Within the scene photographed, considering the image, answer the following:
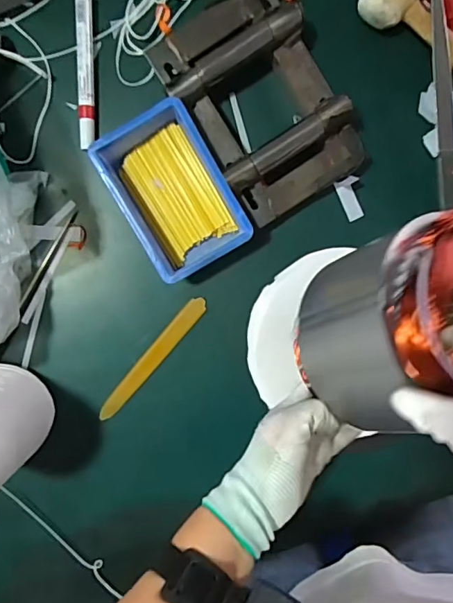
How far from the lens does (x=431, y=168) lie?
1.659ft

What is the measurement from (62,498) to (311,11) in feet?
1.88

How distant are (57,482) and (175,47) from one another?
0.46 metres

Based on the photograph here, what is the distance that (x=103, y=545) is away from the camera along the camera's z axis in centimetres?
54.3

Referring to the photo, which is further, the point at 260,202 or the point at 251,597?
the point at 260,202

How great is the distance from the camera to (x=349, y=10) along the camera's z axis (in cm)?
50.1

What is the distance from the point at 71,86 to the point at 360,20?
29.9 centimetres

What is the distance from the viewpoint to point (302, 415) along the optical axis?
1.247 ft

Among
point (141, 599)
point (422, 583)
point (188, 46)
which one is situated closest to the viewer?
point (141, 599)

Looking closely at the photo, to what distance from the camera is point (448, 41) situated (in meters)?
0.48

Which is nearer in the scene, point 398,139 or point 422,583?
point 422,583

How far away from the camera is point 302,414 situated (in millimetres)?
380

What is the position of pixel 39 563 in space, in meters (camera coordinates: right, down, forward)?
(-0.209, 0.294, 0.535)

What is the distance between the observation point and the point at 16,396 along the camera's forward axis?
0.46 metres

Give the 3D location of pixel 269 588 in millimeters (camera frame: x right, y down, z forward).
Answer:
(30, 199, 328)

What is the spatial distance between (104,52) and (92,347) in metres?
0.31

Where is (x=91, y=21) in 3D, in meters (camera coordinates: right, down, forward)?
(-0.131, -0.273, 0.487)

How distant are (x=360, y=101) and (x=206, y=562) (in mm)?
458

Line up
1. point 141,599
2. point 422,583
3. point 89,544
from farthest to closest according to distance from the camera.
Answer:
point 89,544
point 422,583
point 141,599

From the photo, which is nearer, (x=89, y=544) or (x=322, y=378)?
(x=322, y=378)

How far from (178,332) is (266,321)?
0.09 meters

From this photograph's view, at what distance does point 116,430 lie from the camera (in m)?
0.55

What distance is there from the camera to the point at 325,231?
52.4 cm
